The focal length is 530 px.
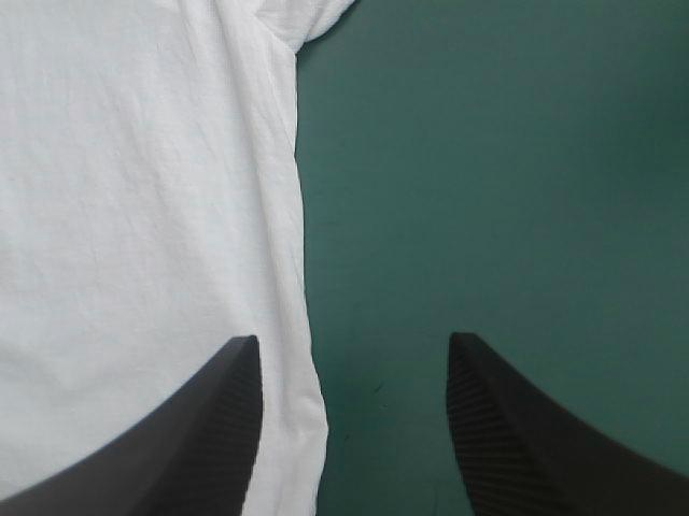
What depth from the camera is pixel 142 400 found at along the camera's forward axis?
297 millimetres

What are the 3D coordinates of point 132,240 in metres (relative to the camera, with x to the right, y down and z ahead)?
(-0.127, 0.004, 0.322)

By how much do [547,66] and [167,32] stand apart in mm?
263

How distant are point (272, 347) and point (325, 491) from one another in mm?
85

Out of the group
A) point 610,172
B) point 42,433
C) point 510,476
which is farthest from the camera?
point 610,172

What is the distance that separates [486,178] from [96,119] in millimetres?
254

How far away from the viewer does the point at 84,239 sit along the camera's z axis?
1.055ft

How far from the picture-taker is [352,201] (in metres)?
0.344

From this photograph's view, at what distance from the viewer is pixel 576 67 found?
37.8cm

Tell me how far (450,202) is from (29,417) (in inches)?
10.85

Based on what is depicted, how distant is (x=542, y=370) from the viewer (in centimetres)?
32.4

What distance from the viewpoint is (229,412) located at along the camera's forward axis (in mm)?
95

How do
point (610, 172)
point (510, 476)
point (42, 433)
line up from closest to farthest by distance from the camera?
point (510, 476) < point (42, 433) < point (610, 172)

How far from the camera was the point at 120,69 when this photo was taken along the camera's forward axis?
0.351 m

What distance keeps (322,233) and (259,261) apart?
0.044 meters

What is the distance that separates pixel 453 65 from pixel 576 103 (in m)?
0.089

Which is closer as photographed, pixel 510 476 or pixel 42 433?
pixel 510 476

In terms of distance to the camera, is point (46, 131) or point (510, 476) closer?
point (510, 476)

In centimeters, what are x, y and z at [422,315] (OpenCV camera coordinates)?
(4.9, 5.1, 32.8)

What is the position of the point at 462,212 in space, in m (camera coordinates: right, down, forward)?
(0.077, -0.014, 0.347)

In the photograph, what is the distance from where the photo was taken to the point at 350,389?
31.5cm

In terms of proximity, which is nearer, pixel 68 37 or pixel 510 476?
pixel 510 476

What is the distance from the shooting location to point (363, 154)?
35.2 centimetres
